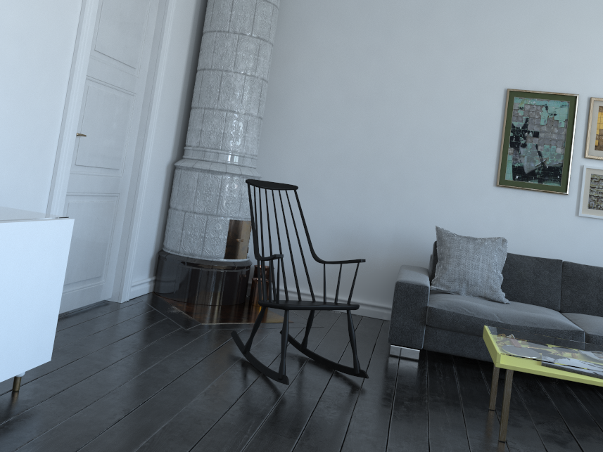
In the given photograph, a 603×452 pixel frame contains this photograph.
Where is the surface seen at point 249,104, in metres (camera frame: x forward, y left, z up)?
(4.90, 0.42, 0.97)

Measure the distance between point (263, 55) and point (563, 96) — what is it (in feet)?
8.11

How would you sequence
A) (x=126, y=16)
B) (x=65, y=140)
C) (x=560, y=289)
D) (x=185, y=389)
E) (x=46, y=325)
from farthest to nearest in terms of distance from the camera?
(x=560, y=289)
(x=126, y=16)
(x=65, y=140)
(x=185, y=389)
(x=46, y=325)

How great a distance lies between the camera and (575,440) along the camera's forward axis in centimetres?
308

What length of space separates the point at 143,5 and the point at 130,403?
2.73 metres

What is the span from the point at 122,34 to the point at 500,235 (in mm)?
3290

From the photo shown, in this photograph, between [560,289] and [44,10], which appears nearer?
[44,10]

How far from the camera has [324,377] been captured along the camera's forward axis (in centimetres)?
351

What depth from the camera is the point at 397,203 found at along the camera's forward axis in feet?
17.1

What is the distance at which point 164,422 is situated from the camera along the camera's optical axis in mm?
2628

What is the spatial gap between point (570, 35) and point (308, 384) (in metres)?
3.56

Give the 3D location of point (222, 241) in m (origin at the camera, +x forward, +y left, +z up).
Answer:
(4.89, 0.61, -0.11)

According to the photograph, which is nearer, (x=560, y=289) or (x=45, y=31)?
(x=45, y=31)

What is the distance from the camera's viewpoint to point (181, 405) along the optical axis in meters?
2.83

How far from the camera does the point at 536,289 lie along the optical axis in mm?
4618

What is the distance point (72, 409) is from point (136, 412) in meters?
0.25

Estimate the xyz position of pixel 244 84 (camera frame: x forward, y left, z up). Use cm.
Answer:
(485, 46, 112)

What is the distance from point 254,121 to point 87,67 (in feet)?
5.47

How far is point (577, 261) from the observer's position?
16.3ft

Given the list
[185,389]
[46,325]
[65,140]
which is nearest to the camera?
[46,325]

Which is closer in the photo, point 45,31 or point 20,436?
point 20,436

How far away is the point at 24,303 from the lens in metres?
2.52

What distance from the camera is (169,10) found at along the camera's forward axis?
4.43m
